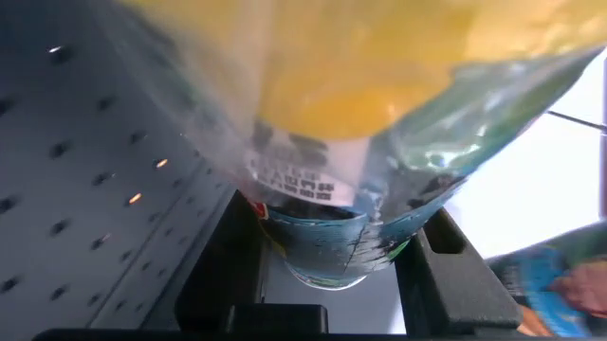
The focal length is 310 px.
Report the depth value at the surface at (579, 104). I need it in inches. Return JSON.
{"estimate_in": 12.2}
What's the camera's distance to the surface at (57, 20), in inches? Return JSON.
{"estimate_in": 3.5}
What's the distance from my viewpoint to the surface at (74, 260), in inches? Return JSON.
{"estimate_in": 5.1}
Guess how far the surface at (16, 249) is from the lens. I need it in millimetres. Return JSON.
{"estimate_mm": 105}
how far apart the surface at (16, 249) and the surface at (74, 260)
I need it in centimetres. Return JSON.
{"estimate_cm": 2.8}
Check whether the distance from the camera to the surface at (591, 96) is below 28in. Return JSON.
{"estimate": true}
